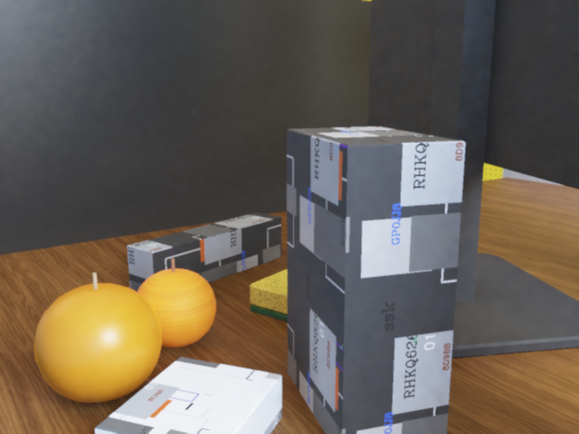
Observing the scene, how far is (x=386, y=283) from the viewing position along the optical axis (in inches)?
11.76

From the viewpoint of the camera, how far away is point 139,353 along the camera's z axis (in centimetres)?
35.4

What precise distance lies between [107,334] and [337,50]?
2.703 feet

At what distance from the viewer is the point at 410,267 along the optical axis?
0.987 ft

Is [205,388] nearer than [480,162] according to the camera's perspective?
Yes

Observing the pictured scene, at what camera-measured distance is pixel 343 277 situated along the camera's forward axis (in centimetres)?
29.3

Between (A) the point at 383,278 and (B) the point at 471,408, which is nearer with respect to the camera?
(A) the point at 383,278

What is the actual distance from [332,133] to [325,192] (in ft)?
0.149

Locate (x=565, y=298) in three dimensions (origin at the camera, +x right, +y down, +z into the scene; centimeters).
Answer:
(24.2, 7.2, 51.7)

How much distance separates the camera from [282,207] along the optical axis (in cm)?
105.0

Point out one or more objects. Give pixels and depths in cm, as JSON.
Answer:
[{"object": "box", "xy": [209, 249], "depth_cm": 58.3}]

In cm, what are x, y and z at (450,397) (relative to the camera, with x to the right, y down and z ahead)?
(10.3, 11.5, 37.7)

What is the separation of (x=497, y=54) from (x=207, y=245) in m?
0.311

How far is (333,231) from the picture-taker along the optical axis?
0.302 m

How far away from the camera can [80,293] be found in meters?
0.363

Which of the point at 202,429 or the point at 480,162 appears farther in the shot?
the point at 480,162

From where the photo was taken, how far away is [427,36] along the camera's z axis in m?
0.591

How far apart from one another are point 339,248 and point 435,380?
0.310 ft
